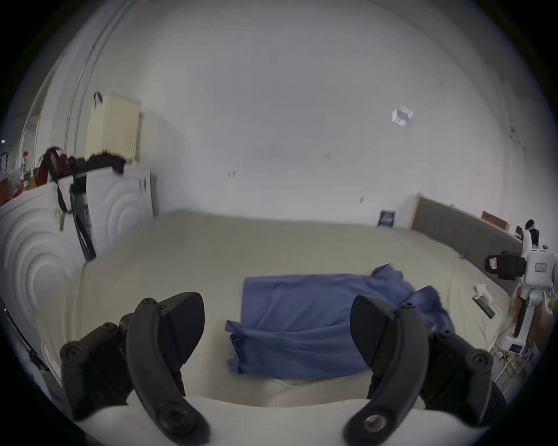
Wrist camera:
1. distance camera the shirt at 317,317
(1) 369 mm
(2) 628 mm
1
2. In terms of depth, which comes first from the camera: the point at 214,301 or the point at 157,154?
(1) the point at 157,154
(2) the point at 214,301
2
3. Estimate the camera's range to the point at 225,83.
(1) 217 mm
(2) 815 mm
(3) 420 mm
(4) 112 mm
2
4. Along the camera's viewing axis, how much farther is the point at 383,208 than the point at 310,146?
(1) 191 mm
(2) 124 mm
1
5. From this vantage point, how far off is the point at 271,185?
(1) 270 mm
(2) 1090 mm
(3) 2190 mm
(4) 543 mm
2
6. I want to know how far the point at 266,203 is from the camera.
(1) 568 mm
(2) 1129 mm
2
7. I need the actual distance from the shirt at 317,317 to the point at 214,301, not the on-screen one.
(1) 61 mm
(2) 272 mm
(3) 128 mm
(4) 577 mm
2
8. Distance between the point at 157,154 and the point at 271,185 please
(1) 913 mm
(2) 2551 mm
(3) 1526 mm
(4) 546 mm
1
